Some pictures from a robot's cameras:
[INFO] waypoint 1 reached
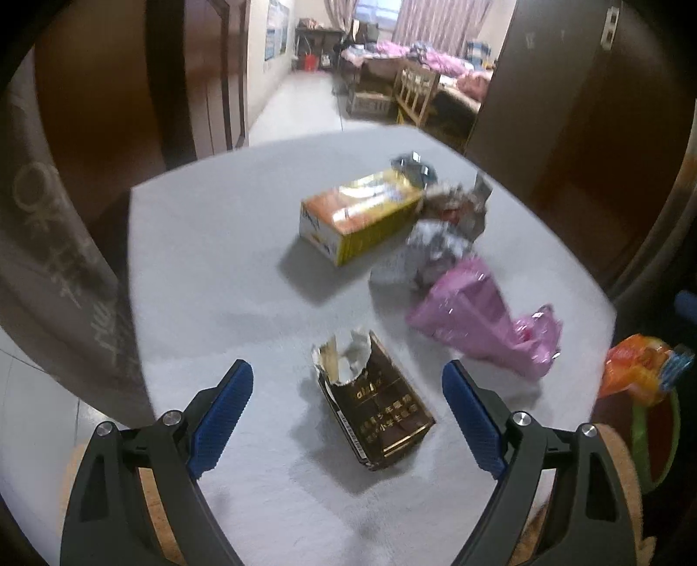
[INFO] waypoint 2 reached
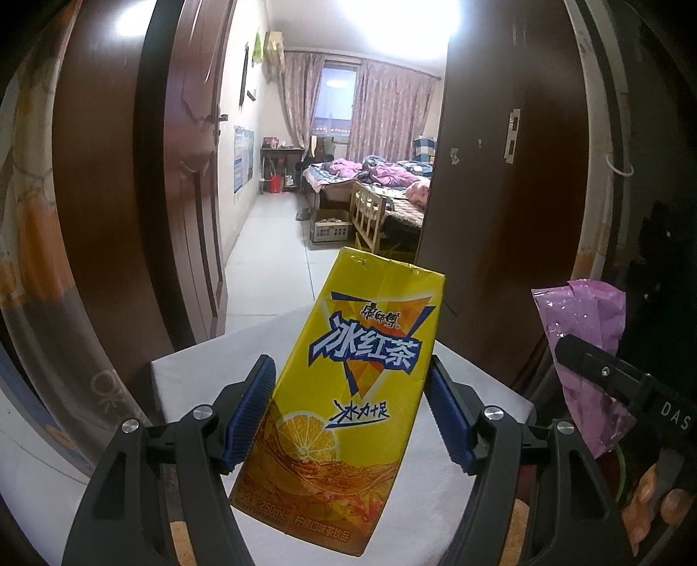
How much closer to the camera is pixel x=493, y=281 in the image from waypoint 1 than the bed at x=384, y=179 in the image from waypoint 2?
2123 millimeters.
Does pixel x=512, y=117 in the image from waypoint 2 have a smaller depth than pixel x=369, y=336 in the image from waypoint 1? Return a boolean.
False
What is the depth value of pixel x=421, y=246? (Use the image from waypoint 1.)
192 millimeters.
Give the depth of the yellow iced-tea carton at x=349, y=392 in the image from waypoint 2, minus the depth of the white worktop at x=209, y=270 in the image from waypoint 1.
-107 millimeters.
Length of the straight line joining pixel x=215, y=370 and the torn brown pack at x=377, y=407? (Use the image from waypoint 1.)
107 millimeters.
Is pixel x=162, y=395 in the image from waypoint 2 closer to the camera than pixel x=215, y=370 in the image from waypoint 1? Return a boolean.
False
